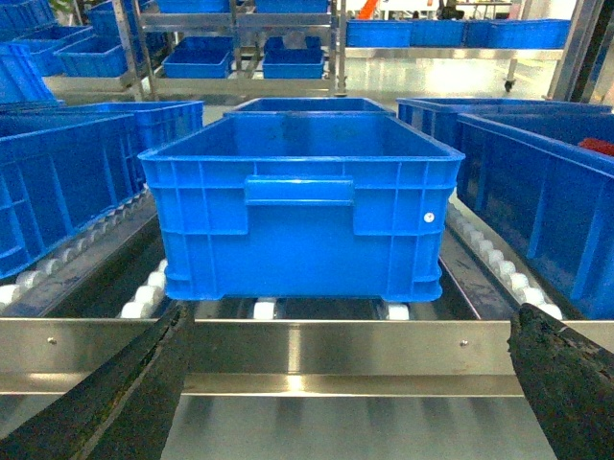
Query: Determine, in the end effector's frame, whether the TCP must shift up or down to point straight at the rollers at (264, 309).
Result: To aim directly at the rollers at (264, 309), the end effector must shift, in its own frame, down.
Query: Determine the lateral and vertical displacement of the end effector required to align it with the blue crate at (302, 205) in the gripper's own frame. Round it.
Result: You'd move 0.02 m to the left and 0.09 m down.
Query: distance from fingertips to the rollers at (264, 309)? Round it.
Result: 0.34 m in a straight line.
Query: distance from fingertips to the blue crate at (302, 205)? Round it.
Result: 0.29 m in a straight line.
